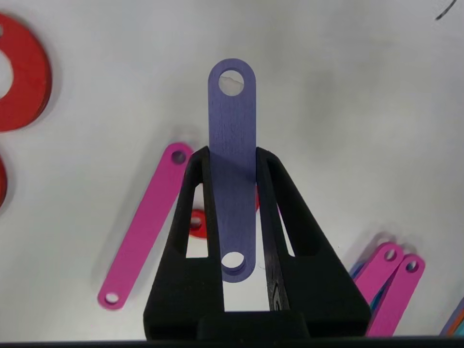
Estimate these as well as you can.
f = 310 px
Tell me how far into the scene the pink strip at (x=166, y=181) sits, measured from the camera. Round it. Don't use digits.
twenty centimetres

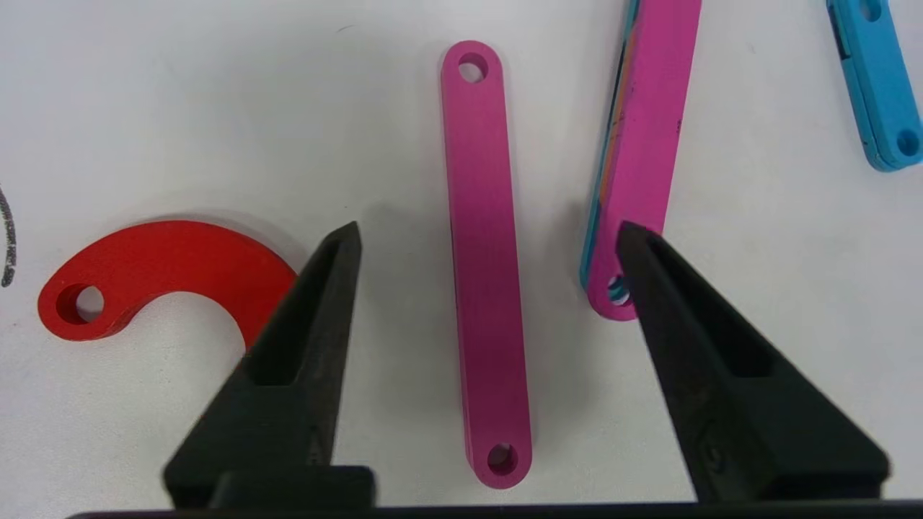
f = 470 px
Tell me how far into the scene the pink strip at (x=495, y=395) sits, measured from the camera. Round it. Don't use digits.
thirteen centimetres

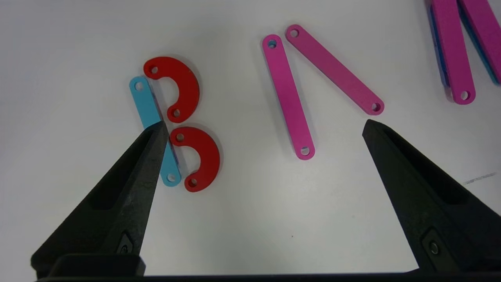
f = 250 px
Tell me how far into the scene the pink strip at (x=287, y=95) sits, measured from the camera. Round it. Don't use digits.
twenty-six centimetres

